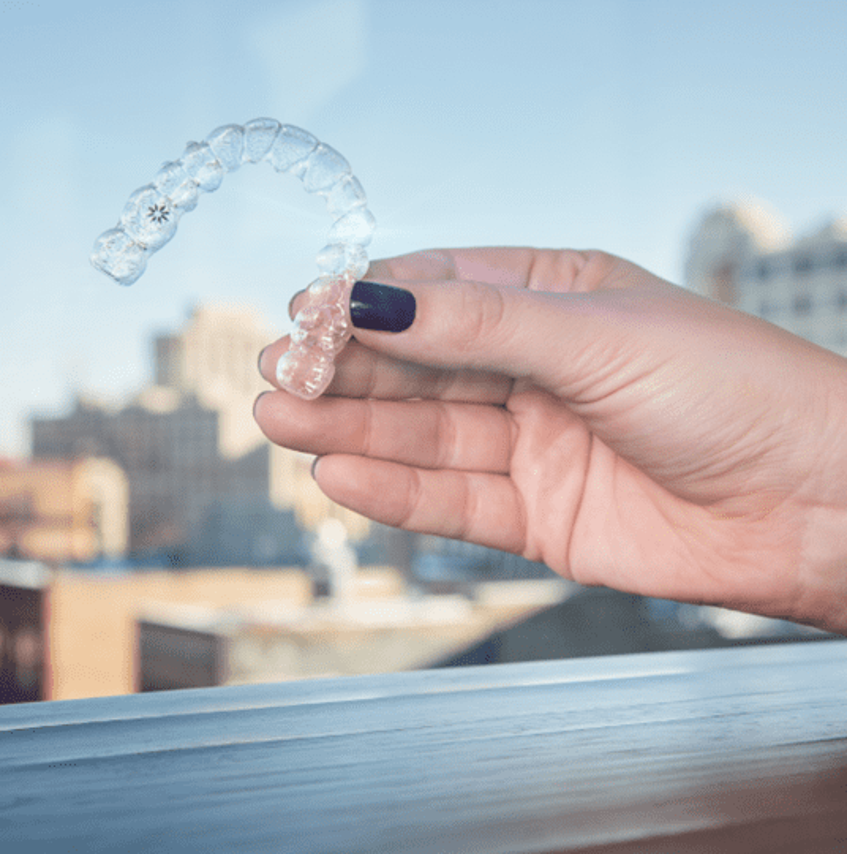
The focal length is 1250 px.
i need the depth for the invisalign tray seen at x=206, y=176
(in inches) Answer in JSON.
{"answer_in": 10.3}
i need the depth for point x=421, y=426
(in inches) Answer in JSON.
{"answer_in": 11.2}
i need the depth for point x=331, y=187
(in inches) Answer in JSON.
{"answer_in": 10.5}
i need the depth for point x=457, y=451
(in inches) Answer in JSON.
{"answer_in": 11.5}
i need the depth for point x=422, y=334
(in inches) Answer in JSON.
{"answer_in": 9.3}
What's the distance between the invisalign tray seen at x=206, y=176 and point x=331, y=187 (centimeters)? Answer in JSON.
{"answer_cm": 2.6}
